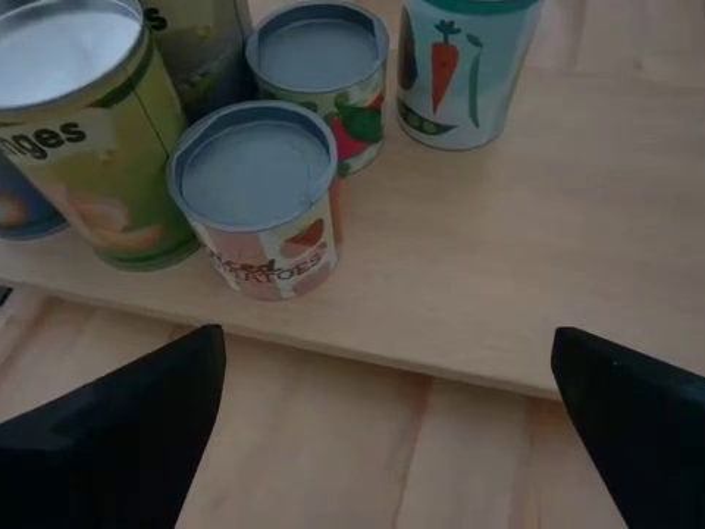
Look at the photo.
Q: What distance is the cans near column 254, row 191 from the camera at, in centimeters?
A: ~18.2 cm
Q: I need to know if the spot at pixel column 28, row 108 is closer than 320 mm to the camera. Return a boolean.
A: true
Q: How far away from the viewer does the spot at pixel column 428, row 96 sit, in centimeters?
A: ~23.5 cm
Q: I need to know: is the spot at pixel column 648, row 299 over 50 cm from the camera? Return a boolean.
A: false
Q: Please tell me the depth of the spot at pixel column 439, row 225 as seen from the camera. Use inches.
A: ~9.4 in
